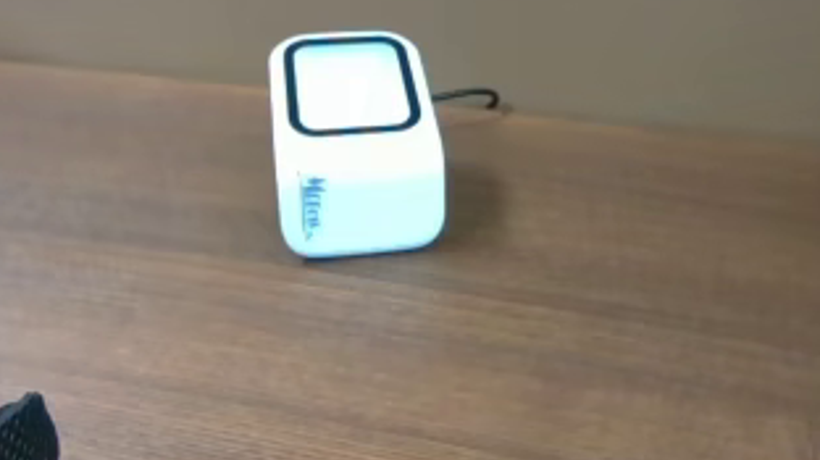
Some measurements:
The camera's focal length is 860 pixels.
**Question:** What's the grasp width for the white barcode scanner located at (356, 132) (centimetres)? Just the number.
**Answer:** 9.0

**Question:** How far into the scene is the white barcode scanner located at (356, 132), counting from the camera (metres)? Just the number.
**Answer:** 0.467

